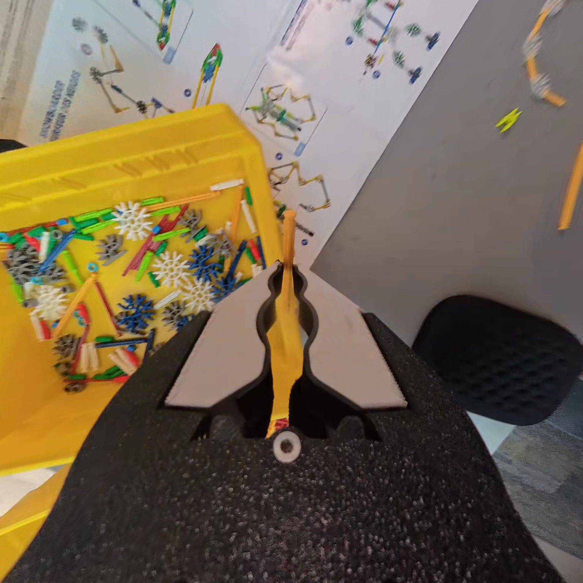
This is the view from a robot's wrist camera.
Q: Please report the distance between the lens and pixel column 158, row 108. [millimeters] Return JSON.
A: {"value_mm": 236}
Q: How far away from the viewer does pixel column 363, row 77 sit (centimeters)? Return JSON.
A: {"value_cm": 23.5}
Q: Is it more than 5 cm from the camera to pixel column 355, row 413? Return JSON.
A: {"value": true}
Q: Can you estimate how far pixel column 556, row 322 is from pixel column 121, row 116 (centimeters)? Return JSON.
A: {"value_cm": 51.4}
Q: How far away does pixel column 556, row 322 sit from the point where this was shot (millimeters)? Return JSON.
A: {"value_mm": 283}
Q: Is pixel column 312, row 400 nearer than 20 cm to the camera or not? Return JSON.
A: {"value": true}
